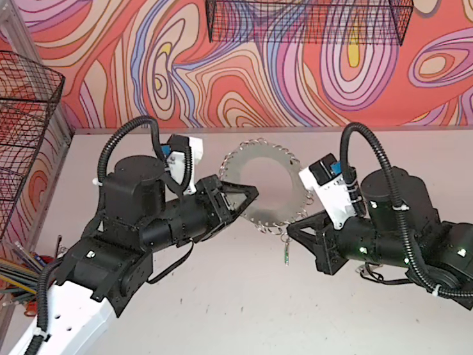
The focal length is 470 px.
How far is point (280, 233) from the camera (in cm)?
70.0
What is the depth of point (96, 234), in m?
0.56
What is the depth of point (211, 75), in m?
1.16
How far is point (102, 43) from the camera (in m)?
1.09
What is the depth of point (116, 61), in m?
1.12
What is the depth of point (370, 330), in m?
0.90
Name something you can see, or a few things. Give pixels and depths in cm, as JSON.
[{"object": "red cup with pens", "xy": [25, 273], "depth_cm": 85.2}]
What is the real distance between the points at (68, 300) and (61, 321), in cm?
2.3
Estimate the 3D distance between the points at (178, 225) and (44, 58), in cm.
74.3
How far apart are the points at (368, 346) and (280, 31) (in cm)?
70.2
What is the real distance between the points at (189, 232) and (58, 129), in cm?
79.6
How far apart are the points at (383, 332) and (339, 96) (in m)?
0.60
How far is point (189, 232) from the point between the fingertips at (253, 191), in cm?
13.0
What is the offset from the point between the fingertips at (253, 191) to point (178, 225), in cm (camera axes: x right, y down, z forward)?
-9.1, 3.9, -10.5
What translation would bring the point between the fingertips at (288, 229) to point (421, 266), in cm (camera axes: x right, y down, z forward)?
14.1, 2.1, -18.0
